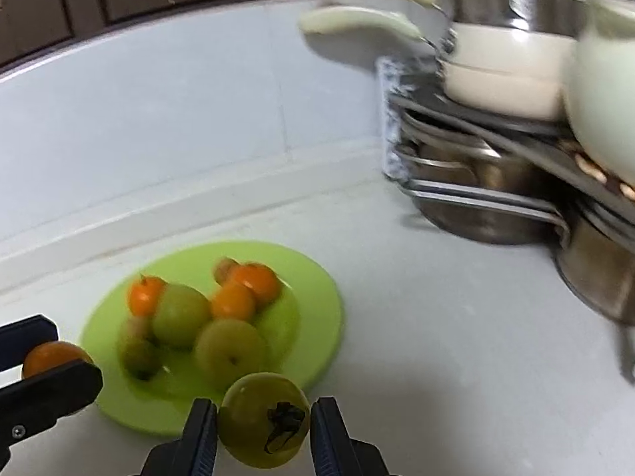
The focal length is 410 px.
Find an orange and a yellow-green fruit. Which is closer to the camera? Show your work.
Orange: pixel (232, 301), depth ≈ 30.3 cm
Yellow-green fruit: pixel (262, 419), depth ≈ 11.5 cm
Depths: 11.5 < 30.3
Closer to the camera: yellow-green fruit
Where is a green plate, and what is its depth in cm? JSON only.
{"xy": [299, 325], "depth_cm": 31.9}
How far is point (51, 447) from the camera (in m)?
0.27
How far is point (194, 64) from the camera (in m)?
0.39
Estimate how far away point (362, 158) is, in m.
0.50
